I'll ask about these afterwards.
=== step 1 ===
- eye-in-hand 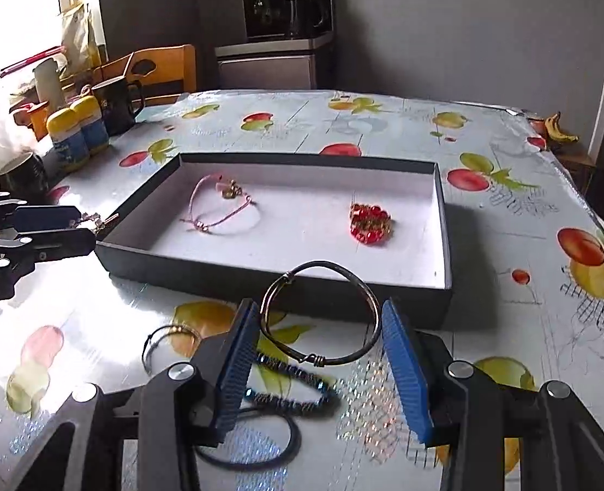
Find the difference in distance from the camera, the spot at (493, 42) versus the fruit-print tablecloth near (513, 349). Estimated 33.5 in.
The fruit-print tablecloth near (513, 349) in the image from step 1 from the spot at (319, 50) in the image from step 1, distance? 47.1 in
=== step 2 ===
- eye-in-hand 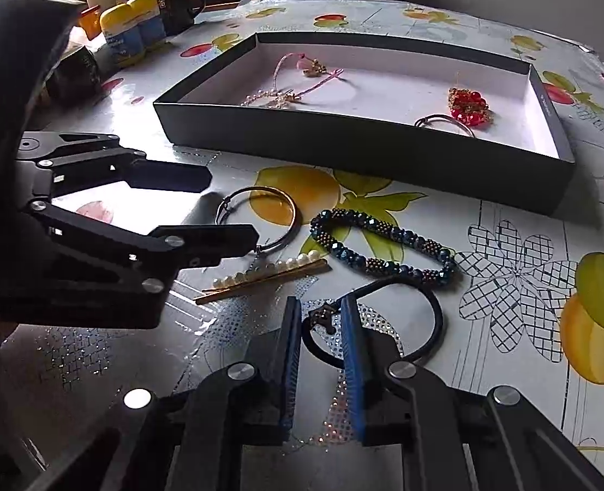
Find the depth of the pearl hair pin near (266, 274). That's 6.5 in.
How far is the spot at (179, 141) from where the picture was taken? 9.9 in.
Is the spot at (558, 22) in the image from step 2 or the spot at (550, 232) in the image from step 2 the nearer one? Pretty sure it's the spot at (550, 232) in the image from step 2.
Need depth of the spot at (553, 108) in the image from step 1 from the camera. It's roughly 43.1 in from the lens.
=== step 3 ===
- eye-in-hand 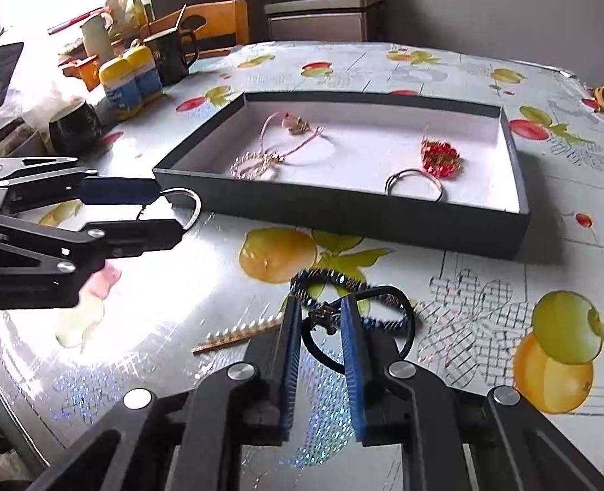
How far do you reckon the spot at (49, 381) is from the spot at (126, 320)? About 3.2 in apart.
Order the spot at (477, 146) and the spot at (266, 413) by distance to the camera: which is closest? I'd say the spot at (266, 413).
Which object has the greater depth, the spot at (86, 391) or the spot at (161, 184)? Probably the spot at (161, 184).
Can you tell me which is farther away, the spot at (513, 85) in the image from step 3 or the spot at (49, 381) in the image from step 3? The spot at (513, 85) in the image from step 3.
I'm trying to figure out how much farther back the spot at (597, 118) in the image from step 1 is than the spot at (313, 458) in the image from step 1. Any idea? Around 33.8 in, I think.
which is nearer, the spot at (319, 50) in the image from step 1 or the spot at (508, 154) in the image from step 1 The spot at (508, 154) in the image from step 1, I think.
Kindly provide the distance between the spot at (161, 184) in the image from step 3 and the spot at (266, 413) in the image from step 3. Best guess: 10.0 in.
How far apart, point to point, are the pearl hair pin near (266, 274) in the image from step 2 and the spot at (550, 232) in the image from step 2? They're about 6.5 in apart.
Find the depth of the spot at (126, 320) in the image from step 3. I'd estimate 8.3 in.
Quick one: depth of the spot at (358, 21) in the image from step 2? It's roughly 17.4 in from the lens.
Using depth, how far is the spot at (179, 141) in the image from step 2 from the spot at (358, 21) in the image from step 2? About 14.9 in, straight-line.
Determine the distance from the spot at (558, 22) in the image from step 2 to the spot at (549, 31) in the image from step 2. I'd say 2.6 in.
